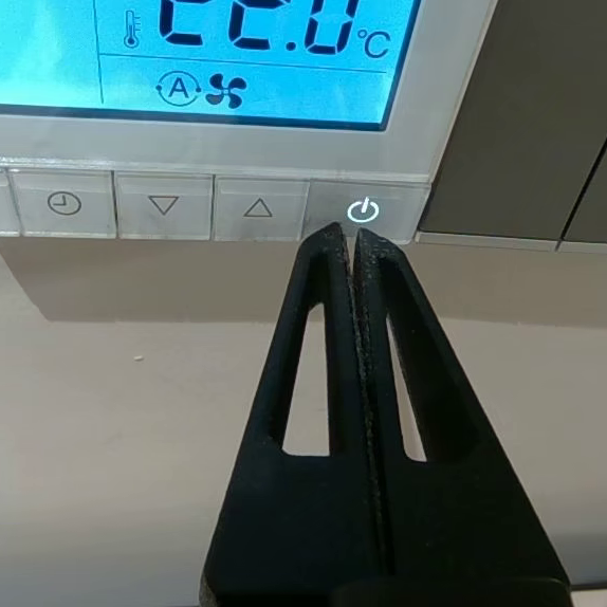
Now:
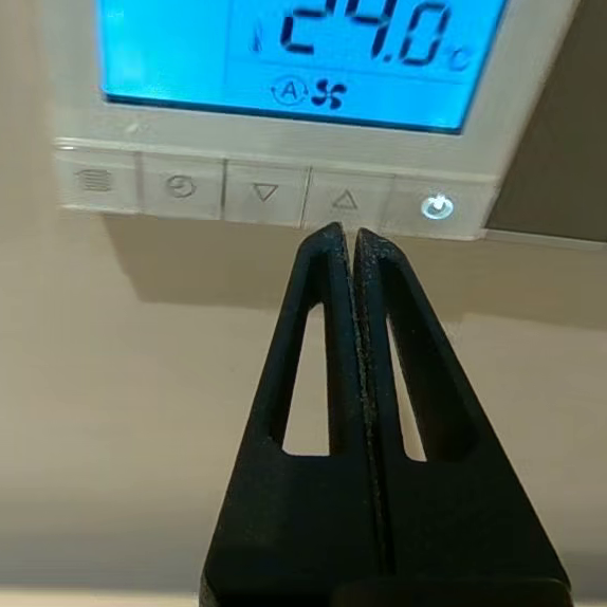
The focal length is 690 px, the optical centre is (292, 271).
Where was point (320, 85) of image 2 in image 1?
[215, 80]
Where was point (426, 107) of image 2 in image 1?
[343, 101]
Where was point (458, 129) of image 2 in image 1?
[381, 124]
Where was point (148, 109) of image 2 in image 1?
[12, 117]
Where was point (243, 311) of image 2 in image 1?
[162, 328]
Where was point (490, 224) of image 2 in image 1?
[422, 227]
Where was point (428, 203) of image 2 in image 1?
[354, 207]
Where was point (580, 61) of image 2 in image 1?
[516, 42]
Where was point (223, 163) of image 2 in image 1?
[111, 175]
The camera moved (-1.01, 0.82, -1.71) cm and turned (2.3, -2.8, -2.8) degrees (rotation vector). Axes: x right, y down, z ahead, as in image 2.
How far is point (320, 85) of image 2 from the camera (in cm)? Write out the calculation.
Same point in image 1: (215, 80)
Lens distortion: small
With the camera's turn undone = (215, 80) rotated by (-2.3, 2.8, 2.8) degrees = (258, 108)
Parallax in x = 258 − 320 = -62 px
Pixels from centre = 258 − 292 = -34 px
Depth = (focal length × move right − pixels from centre × move ahead) / parallax = (690 × (-1.01) − (-34) × (-1.71)) / (-62) = (-696.9 − 58.14) / (-62) = -755.04 / (-62) = 12.2 cm
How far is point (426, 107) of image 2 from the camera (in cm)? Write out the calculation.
Same point in image 1: (343, 101)
Lens distortion: small
With the camera's turn undone = (343, 101) rotated by (-2.3, 2.8, 2.8) degrees = (384, 133)
Parallax in x = 384 − 426 = -42 px
Pixels from centre = 384 − 292 = 92 px
Depth = (focal length × move right − pixels from centre × move ahead) / parallax = (690 × (-1.01) − 92 × (-1.71)) / (-42) = (-696.9 − (-157.32)) / (-42) = -539.58 / (-42) = 12.8 cm
